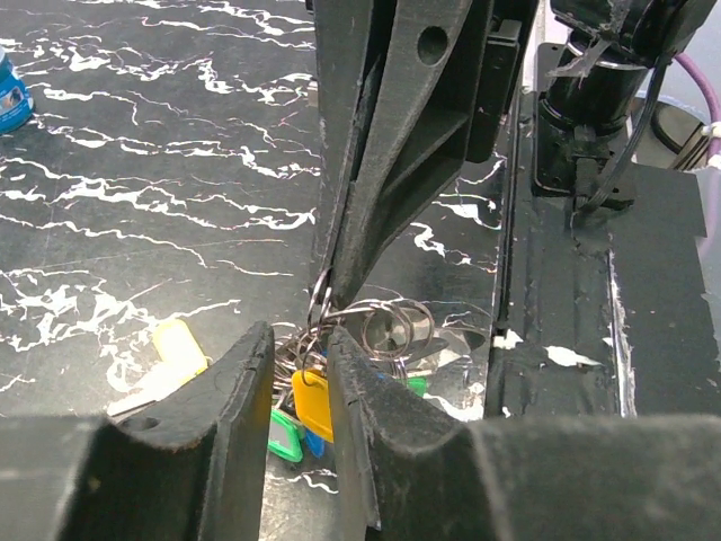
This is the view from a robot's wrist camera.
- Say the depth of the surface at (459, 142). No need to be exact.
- 0.18 metres
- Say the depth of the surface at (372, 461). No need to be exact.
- 0.06 metres
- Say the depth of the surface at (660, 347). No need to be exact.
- 0.30 metres
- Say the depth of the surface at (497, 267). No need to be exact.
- 0.33 metres
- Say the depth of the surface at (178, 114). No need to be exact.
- 0.42 metres
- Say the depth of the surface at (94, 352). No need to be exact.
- 0.28 metres
